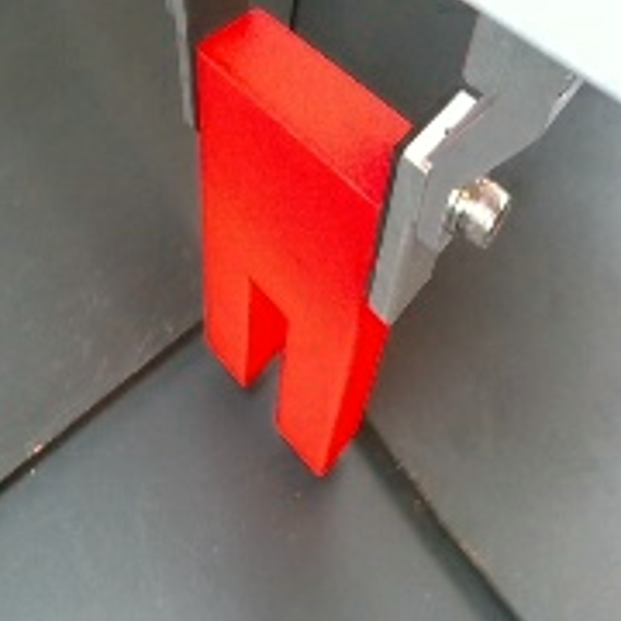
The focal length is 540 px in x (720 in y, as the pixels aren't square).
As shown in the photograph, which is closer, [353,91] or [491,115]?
[491,115]

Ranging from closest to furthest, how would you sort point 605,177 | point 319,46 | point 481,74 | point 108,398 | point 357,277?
point 481,74
point 357,277
point 605,177
point 108,398
point 319,46

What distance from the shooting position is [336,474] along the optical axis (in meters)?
0.216

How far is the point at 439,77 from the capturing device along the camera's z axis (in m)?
0.212

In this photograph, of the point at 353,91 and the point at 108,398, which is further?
the point at 108,398

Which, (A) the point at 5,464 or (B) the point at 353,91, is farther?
(A) the point at 5,464

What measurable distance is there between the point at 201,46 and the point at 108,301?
0.296 ft

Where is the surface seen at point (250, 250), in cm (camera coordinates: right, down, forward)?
(-2.0, -1.5, 17.4)

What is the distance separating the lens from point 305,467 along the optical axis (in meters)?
0.215

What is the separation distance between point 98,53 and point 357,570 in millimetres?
173

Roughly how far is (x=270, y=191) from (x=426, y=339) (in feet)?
0.278

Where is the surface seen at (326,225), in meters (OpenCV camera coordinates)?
(0.004, -0.017, 0.142)

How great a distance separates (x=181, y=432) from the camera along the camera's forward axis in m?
0.214

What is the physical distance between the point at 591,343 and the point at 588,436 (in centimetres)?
2.3

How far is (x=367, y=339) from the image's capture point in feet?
0.548

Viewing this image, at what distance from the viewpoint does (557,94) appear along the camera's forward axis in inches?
3.68

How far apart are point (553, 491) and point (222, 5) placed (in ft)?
0.515

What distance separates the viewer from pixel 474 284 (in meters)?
0.202

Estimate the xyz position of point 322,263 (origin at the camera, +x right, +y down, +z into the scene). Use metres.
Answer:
(0.003, -0.010, 0.151)

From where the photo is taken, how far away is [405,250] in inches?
4.72

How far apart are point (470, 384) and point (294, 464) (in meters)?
0.070

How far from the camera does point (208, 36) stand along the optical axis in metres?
0.152

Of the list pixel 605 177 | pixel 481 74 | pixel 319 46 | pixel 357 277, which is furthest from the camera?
pixel 319 46
